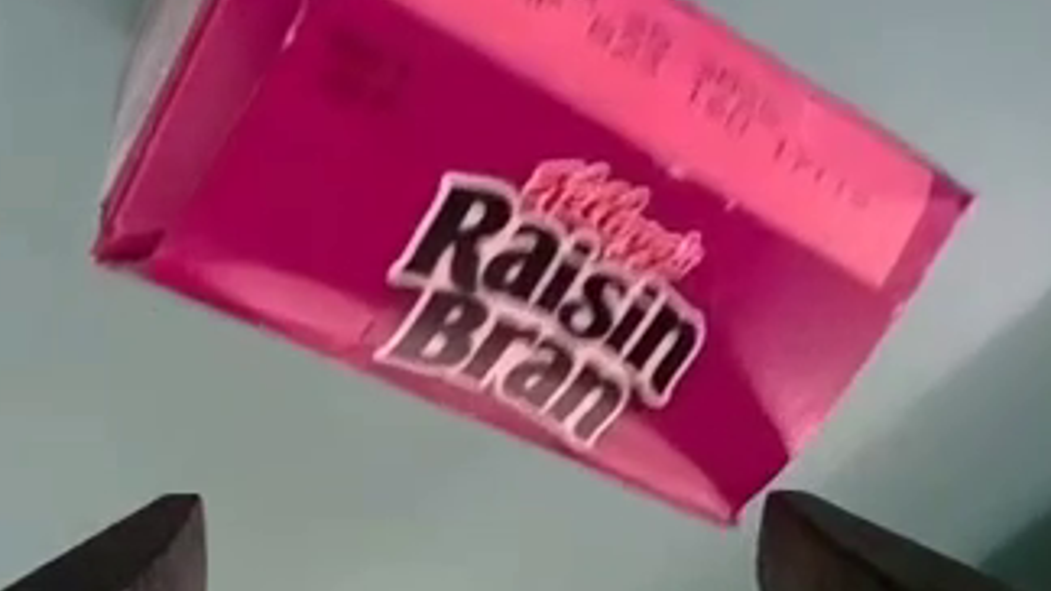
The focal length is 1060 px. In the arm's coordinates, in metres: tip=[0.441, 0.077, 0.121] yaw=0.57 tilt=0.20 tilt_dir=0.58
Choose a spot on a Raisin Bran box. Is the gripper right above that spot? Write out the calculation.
Raisin Bran box: at (475, 170)
Going straight down, the gripper lands at: (348, 261)
Gap right in the picture ~ -0.008 m (measured parallel to the ground, though from here the point appears right of the landing spot)
Gap up in the picture ~ 0.041 m
Picture right, in the arm's axes = (cos(yaw), sin(yaw)) = (cos(0.57), sin(0.57)) = (0.842, 0.540)
Picture up, in the arm's axes = (-sin(yaw), cos(yaw)) = (-0.540, 0.842)
Move = gap right * picture right + gap up * picture up = -0.008 * (0.842, 0.540) + 0.041 * (-0.540, 0.842) = (-0.029, 0.030) m
Goal = tip + move = (0.441, 0.077) + (-0.029, 0.030) = (0.412, 0.107) m
Distance to move = sqrt((-0.029)**2 + 0.030**2) = 0.042 m
Lined up (within 0.02 m)? 0.042 >= 0.02, so no
